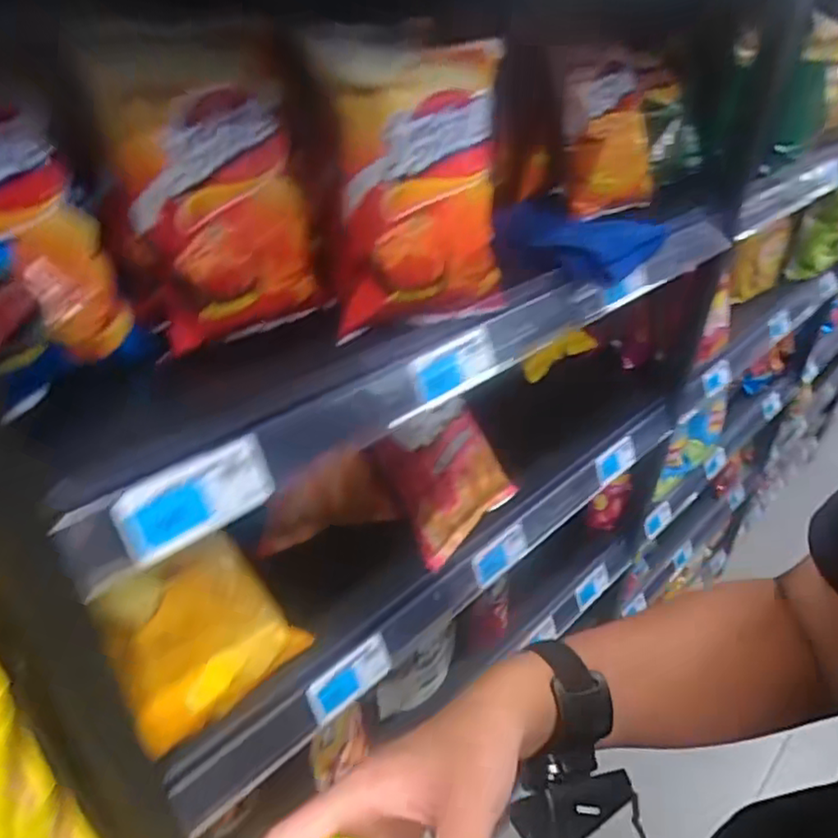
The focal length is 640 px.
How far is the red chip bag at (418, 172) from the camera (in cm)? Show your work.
Opposite edges: (424, 50), (425, 314)
Real span ≈ 18.5 cm
Span in the image = √((425 − 424)² + (314 − 50)²) = 264 px
Distance from the camera = focal length × real span / span in the image = 640 × 18.5 / 264 = 44.8 cm
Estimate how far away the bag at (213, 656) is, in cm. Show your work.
Opposite edges: (144, 748), (313, 636)
Real span ≈ 16.2 cm
Span in the image = √((313 − 144)² + (748 − 636)²) = 203 px
Distance from the camera = focal length × real span / span in the image = 640 × 16.2 / 203 = 51.1 cm
